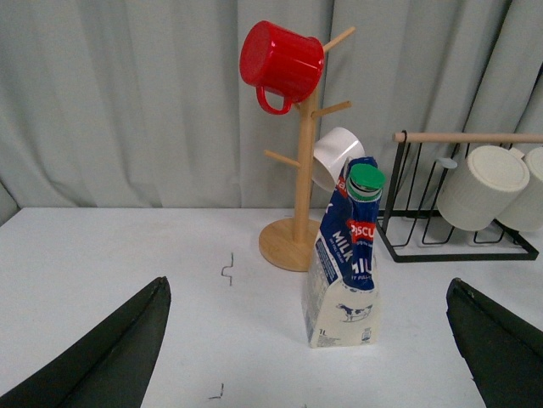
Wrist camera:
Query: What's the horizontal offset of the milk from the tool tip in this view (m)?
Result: 0.058 metres to the right
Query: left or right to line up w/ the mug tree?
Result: right
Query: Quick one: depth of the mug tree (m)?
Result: 0.456 metres
